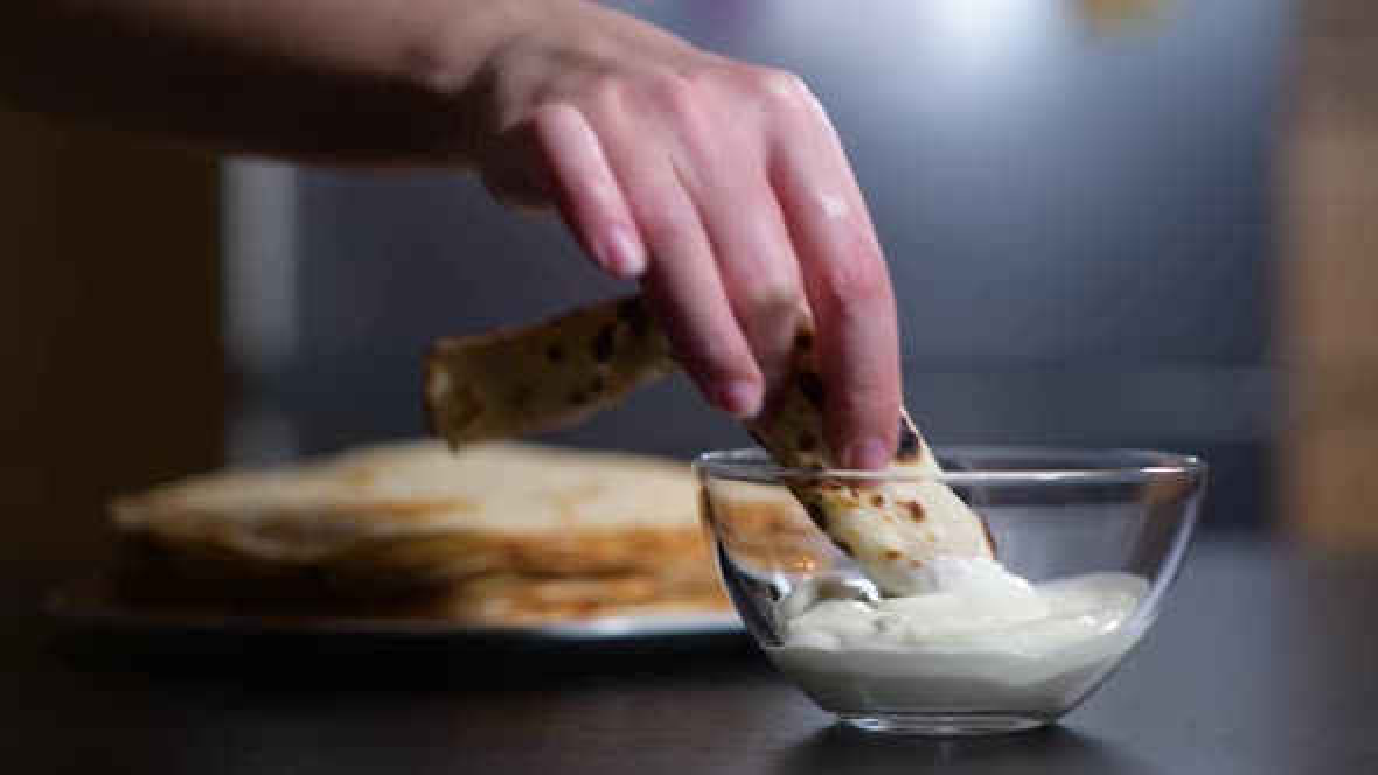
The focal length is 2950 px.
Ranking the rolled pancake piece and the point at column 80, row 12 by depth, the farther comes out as the point at column 80, row 12.
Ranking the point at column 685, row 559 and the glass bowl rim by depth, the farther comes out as the point at column 685, row 559.
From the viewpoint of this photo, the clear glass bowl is 67 centimetres away.
